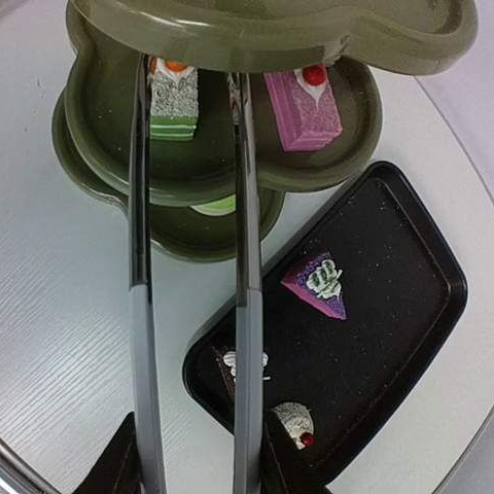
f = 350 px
Q1. Would the top tier need a longer hook than the pink cake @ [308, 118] to pull it in to the camera?
A1. no

Q2. Suppose a sheet of paper hides the photo's left half. Would most of the top tier be hidden?
A2. no

Q3. Suppose a cable pulls the pink cake and the top tier toward the lens at the same speed. Does the top tier arrive first?
A3. yes

Q4. Is the gripper's horizontal pixel coordinate larger or smaller than the top tier's, when x is measured from the left edge of the camera image?
A4. smaller

